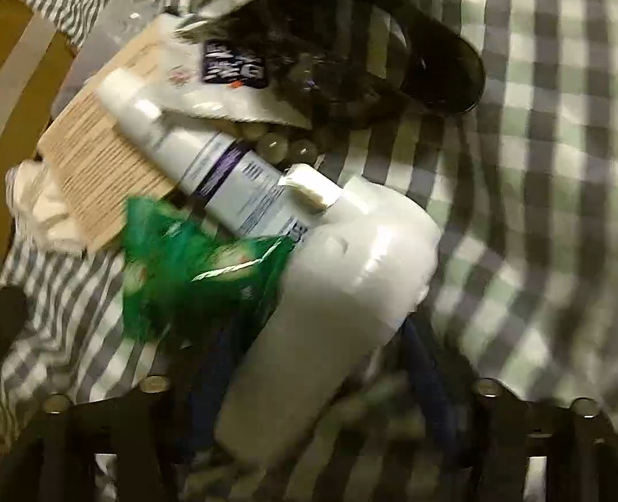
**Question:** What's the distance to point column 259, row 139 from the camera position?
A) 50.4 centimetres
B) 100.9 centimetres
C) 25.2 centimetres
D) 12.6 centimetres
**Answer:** D

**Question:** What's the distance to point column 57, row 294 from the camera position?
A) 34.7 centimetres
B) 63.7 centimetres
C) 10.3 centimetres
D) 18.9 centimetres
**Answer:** D

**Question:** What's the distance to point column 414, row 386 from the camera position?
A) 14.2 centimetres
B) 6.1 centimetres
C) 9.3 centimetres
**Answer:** C

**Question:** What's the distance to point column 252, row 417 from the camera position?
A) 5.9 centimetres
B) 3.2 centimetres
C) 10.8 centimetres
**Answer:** C

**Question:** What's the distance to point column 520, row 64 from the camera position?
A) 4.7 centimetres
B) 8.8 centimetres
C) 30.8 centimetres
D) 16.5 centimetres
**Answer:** B

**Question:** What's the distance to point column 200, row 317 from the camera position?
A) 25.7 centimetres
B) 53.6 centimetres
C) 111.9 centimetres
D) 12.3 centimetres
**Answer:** D

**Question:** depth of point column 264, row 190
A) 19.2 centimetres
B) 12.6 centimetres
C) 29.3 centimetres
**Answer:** B

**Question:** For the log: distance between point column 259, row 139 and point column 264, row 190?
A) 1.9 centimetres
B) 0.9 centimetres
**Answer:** A

